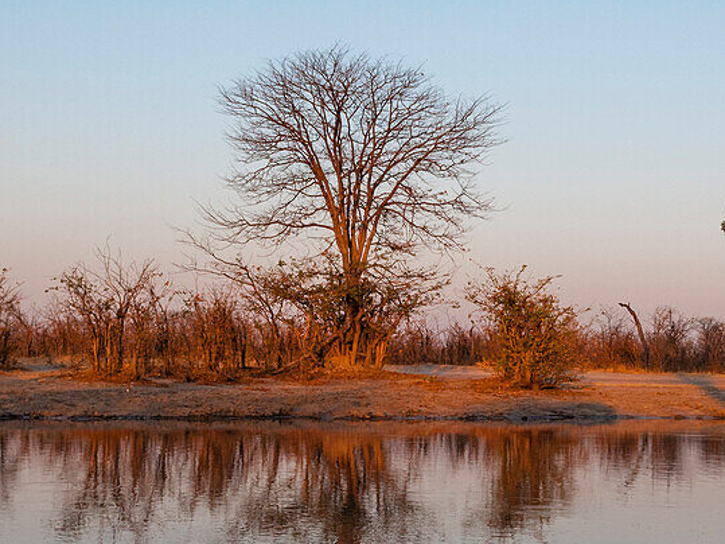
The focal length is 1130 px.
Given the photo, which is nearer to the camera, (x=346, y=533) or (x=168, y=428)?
(x=346, y=533)

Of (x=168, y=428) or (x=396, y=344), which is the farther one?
(x=396, y=344)

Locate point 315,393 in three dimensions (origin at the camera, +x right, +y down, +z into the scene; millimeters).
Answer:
(-998, 2610, 24284)

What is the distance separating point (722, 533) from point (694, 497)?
222cm

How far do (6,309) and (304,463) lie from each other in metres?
19.0

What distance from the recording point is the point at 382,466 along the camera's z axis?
1374 centimetres

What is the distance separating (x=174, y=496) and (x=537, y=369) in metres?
15.8

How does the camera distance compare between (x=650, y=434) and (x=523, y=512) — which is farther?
(x=650, y=434)

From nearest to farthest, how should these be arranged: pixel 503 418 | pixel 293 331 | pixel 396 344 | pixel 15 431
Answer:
1. pixel 15 431
2. pixel 503 418
3. pixel 293 331
4. pixel 396 344

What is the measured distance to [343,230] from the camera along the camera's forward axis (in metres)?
31.9

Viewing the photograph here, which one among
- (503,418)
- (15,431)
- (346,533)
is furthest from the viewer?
(503,418)

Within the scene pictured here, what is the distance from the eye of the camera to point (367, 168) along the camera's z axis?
32059 millimetres

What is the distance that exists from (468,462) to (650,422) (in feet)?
31.8

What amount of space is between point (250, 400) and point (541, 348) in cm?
667

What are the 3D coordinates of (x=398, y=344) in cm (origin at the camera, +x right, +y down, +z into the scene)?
(119, 235, 3690)

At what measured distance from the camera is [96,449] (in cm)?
1594

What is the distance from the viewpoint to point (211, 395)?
24.0m

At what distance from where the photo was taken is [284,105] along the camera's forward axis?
32068 mm

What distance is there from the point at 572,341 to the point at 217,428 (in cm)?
912

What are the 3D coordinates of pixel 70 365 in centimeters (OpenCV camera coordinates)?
(-771, 251, 3077)

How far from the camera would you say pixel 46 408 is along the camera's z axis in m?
22.5

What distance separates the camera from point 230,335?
2832 centimetres

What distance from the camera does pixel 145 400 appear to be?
2312 cm
